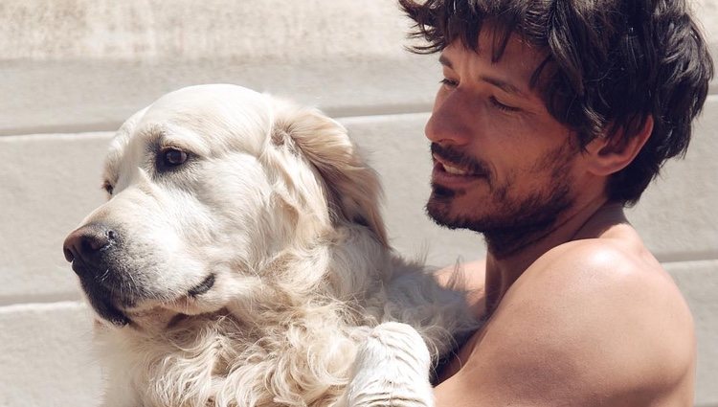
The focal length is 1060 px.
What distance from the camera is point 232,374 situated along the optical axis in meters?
2.73

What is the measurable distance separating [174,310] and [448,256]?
6.33 ft

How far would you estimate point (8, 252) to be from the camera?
171 inches

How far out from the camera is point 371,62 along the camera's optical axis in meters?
4.55

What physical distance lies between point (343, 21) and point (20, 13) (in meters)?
1.36

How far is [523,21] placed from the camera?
8.74ft

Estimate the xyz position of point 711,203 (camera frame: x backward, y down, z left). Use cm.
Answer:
(-455, 0, -151)

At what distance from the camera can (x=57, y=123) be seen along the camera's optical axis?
4430 mm

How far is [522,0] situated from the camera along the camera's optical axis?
2684 millimetres

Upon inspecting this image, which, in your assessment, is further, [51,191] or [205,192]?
[51,191]

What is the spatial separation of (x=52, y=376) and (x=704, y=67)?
2828 millimetres

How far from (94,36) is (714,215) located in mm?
2743

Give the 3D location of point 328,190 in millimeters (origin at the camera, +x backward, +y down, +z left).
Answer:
(-2986, -38, 85)

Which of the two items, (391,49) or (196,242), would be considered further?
(391,49)

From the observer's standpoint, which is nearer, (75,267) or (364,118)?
(75,267)

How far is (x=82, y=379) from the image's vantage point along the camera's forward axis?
436 cm

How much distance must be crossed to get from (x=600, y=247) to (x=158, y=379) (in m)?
1.18

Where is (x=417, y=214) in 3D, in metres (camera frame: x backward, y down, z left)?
(-4.49, 0.04, -0.25)

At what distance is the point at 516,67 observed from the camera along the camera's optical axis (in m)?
2.72

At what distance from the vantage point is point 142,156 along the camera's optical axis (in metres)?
2.88

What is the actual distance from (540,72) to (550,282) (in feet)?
1.89
